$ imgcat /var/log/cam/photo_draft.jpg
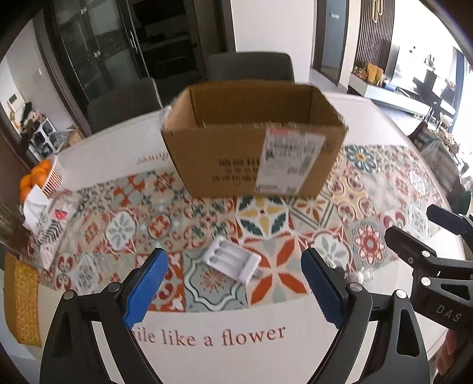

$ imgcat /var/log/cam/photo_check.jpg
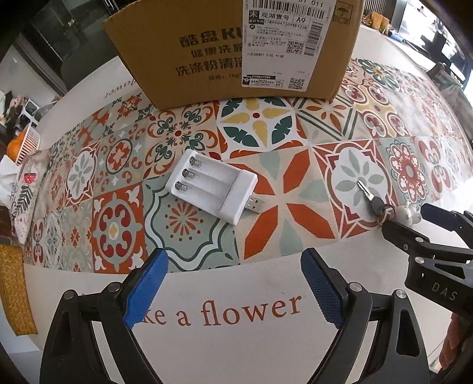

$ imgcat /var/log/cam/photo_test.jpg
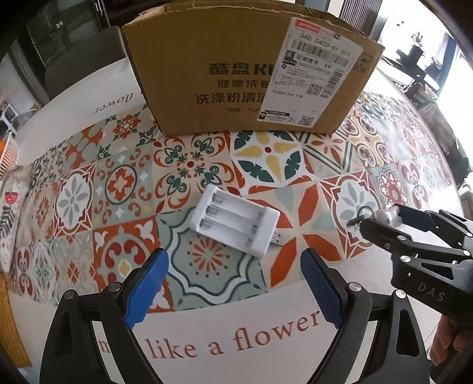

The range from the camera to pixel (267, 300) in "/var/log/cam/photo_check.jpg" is 14.1 cm.
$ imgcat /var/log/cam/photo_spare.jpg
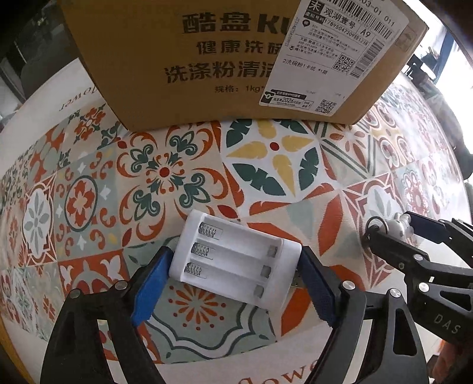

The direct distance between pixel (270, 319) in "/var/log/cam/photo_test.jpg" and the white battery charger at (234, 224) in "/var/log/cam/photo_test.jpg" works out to 10.2 cm.
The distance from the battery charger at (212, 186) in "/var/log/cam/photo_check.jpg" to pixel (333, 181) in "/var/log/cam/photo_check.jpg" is 11.9 cm.
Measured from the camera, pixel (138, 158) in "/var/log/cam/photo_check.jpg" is 19.8 cm away.
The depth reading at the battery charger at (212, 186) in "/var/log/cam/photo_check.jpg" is 16.6 cm.
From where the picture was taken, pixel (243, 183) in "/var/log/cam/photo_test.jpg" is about 19.5 cm away.
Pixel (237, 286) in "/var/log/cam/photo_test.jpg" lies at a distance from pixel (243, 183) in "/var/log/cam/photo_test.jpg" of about 10.7 cm.
